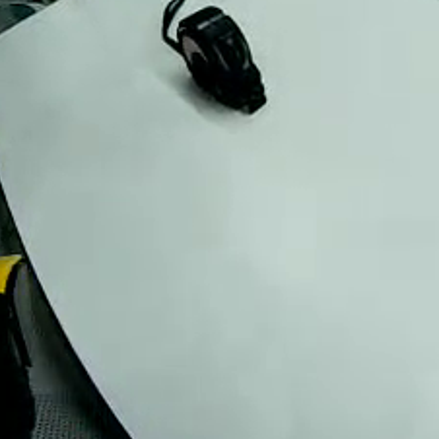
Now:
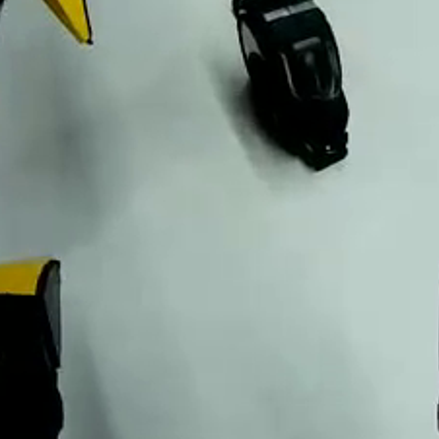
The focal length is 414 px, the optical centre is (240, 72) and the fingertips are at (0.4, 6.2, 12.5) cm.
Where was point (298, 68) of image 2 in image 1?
[226, 52]
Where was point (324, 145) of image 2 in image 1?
[251, 96]
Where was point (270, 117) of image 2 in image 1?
[214, 89]
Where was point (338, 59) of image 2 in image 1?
[246, 42]
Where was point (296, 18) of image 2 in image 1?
[216, 24]
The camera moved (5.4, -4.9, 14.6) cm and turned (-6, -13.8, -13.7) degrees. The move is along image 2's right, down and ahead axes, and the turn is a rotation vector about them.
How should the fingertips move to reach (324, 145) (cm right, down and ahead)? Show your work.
In image 1: (251, 96)
Lens distortion: small
With the camera's turn undone = (251, 96) rotated by (6, 13.8, 13.7) degrees = (351, 67)
Shift in y = 67 − 145 = -78 px
Pixels from centre = 67 − 72 = -5 px
Depth = (focal length × move down − pixels from centre × move ahead) ÷ shift = (414 × (-4.9) − (-5) × 14.6) ÷ (-78) = (-2028.6 − (-73)) ÷ (-78) = -1955.6 ÷ (-78) = 25.1 cm
Right of the camera ≈ 5.2 cm
Down from the camera ≈ 4.6 cm
Offset = (right, down, depth) − fingertips = (5.2, 4.6, 25.1) − (0.4, 6.2, 12.5) = (4.8, -1.6, 12.6) cm
Would the fingertips close on that exact spot? no
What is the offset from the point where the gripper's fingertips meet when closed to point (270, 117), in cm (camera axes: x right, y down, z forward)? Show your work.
In image 1: (214, 89)
Lens distortion: small
With the camera's turn undone = (214, 89) rotated by (6, 13.8, 13.7) degrees = (316, 51)
Shift in y = 51 − 117 = -66 px
Pixels from centre = 51 − 72 = -21 px
Depth = (focal length × move down − pixels from centre × move ahead) ÷ shift = (414 × (-4.9) − (-21) × 14.6) ÷ (-66) = (-2028.6 − (-306.6)) ÷ (-66) = -1722 ÷ (-66) = 26.1 cm
Right of the camera = (x − centre x) × depth ÷ focal length = (270 − 240) × 26.1 ÷ 414 = 1.9 cm
Down from the camera = (y − centre y) × depth ÷ focal length = (117 − 72) × 26.1 ÷ 414 = 2.8 cm
Offset = (right, down, depth) − fingertips = (1.9, 2.8, 26.1) − (0.4, 6.2, 12.5) = (1.5, -3.4, 13.6) cm
Would the fingertips close on that exact spot? no
